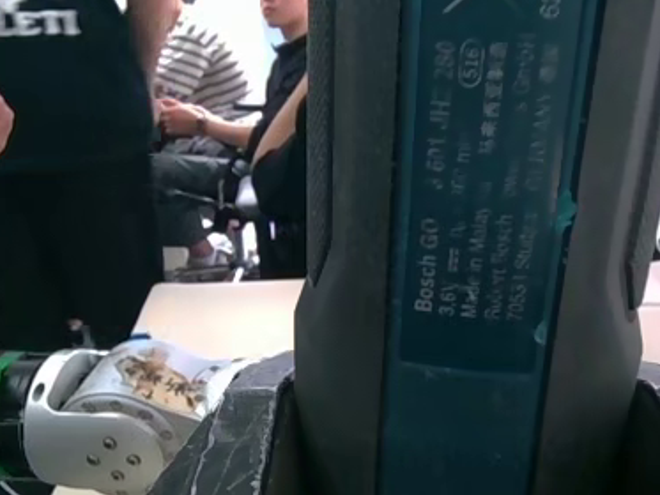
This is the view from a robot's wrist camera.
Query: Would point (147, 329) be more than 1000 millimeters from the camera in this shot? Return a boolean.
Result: false
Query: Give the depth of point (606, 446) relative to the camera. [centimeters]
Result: 6.8 centimeters
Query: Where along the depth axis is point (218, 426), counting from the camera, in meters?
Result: 0.071 meters
